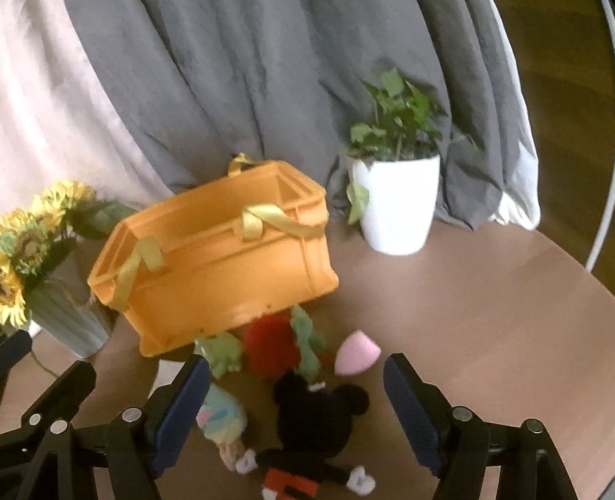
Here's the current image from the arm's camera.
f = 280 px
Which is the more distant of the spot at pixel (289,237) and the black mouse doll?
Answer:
The spot at pixel (289,237)
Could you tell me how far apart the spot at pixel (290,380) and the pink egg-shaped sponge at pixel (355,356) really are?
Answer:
0.067 meters
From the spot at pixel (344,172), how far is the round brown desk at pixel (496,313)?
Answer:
0.360 meters
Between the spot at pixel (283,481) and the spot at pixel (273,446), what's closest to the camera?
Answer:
The spot at pixel (283,481)
